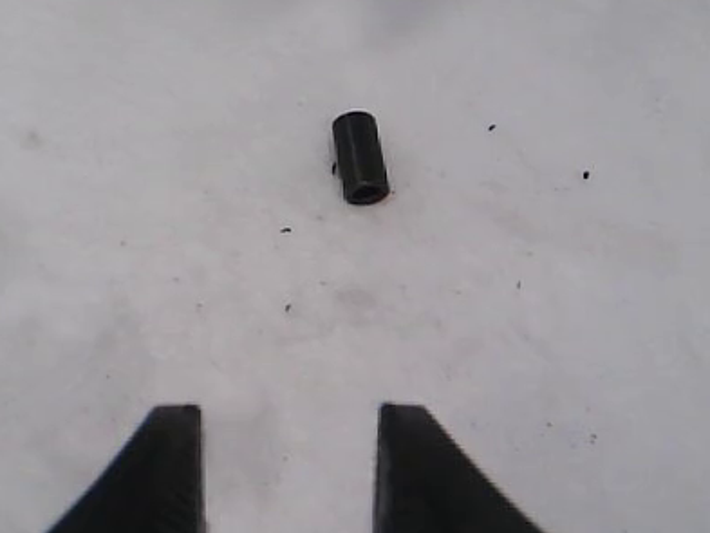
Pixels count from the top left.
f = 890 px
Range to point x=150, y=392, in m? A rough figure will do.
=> In camera coordinates, point x=150, y=392 has a depth of 0.29 m.
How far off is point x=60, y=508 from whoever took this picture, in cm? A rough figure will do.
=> Relative to the camera, point x=60, y=508 sits at a depth of 27 cm.
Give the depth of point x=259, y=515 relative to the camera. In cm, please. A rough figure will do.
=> In camera coordinates, point x=259, y=515 has a depth of 29 cm.
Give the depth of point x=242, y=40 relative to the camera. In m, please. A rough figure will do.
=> The z-distance from the camera to point x=242, y=40 is 0.37 m.
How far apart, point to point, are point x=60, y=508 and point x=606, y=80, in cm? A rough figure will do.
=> Point x=60, y=508 and point x=606, y=80 sit about 29 cm from each other.
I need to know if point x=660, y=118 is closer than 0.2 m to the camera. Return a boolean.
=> false
